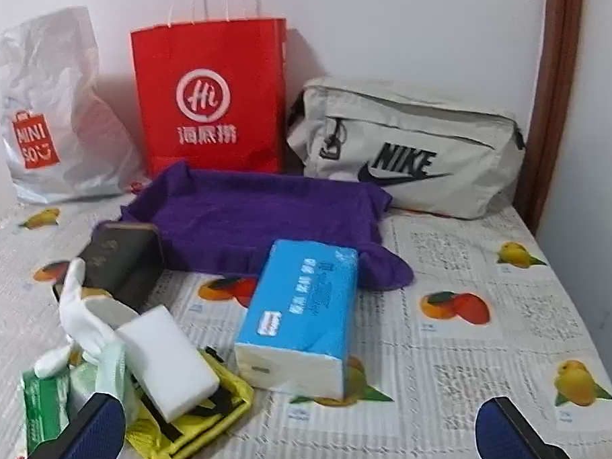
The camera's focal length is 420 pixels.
Operator: How far should the jaws open to grab the blue tissue pack at (294, 336)?
1. 58 millimetres
2. 88 millimetres
Robot: 2. 88 millimetres
Operator: Which is the more faraway one, the yellow pouch at (163, 442) or the blue tissue pack at (294, 336)?
1. the blue tissue pack
2. the yellow pouch
Robot: 1. the blue tissue pack
Operator: Give me the range from the camera to the purple towel at (219, 220).
1. 1253 millimetres
2. 571 millimetres
Robot: 2. 571 millimetres
